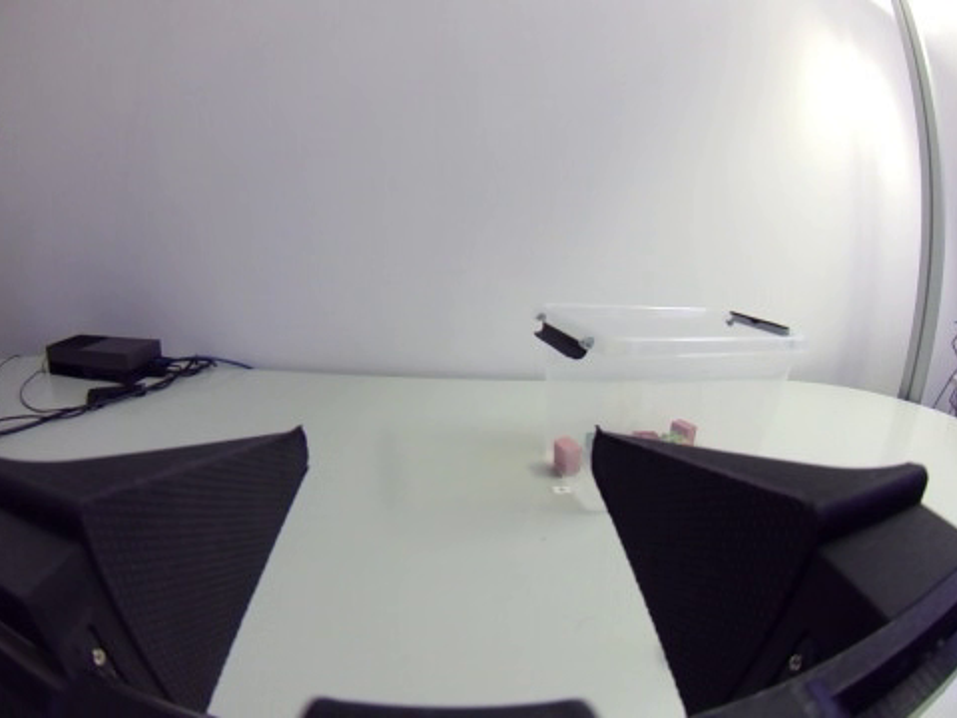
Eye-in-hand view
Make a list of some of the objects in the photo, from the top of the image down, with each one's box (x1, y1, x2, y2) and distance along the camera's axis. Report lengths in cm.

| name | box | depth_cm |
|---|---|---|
| clear plastic storage box | [538, 305, 803, 479] | 35.8 |
| pink block | [554, 437, 582, 477] | 44.3 |

